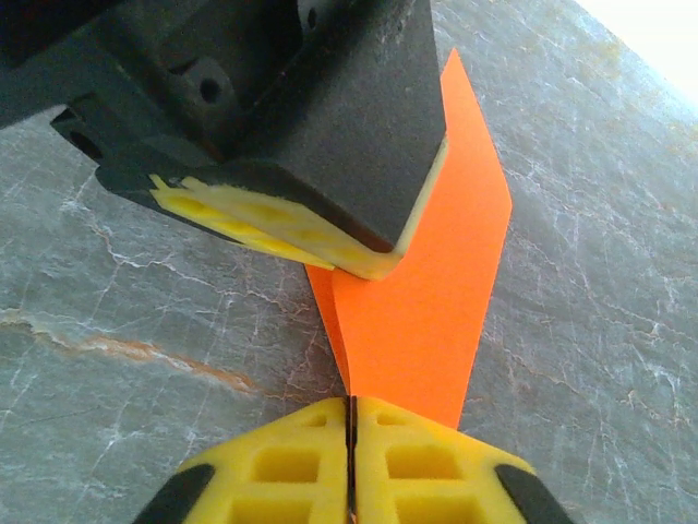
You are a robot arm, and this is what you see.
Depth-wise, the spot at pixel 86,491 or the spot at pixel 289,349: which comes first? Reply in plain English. The spot at pixel 86,491, I think.
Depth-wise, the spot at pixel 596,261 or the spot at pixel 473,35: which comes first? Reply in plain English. The spot at pixel 596,261, I think.
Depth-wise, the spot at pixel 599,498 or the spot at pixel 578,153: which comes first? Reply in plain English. The spot at pixel 599,498, I think.
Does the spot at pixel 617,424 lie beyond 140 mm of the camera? yes
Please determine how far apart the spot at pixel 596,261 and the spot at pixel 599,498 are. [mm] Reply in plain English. Looks like 131 mm.
